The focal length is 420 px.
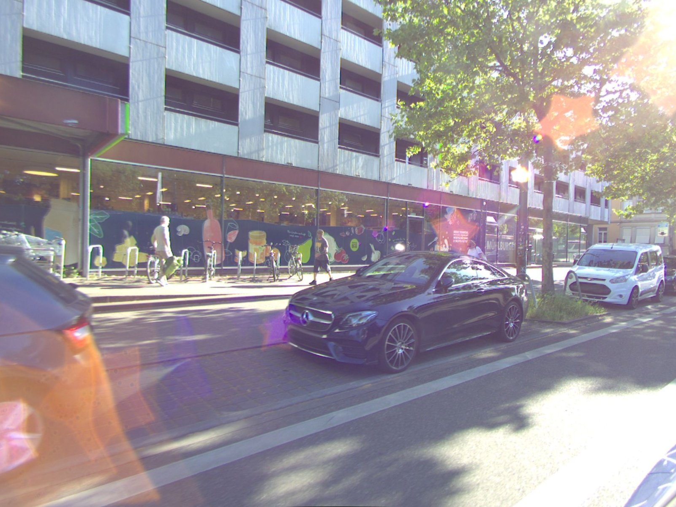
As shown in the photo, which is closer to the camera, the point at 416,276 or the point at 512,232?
the point at 416,276

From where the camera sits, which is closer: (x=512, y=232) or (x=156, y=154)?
(x=156, y=154)

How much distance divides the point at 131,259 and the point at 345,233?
8.28 metres

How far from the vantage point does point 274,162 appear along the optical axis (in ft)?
49.6

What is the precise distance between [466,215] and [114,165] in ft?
56.8

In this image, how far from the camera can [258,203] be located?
24.0m

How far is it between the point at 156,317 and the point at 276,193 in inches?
479

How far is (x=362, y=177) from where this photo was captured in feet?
59.0

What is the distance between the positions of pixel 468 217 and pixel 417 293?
62.3 ft

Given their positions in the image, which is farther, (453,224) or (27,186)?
(453,224)

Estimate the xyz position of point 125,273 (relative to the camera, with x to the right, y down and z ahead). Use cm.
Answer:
(-612, 57, 1208)

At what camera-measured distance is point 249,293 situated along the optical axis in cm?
1045

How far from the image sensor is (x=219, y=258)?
14.0 metres

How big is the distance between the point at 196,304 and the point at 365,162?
13639 mm

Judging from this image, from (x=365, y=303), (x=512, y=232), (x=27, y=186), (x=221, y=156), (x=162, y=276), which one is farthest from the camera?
(x=512, y=232)

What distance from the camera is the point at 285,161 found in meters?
18.0

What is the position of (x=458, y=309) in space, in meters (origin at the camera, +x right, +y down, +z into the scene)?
(1.70, 0.75, 5.92)

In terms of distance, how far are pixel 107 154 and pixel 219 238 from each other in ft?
13.1

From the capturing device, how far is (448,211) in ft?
72.1

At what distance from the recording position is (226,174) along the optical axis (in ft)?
45.8

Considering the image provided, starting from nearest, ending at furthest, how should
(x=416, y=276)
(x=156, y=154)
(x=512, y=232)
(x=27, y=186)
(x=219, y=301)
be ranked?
1. (x=416, y=276)
2. (x=219, y=301)
3. (x=156, y=154)
4. (x=27, y=186)
5. (x=512, y=232)

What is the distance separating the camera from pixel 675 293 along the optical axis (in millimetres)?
15356

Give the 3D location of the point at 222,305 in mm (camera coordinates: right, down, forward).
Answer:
(-2520, 1091, 9188)
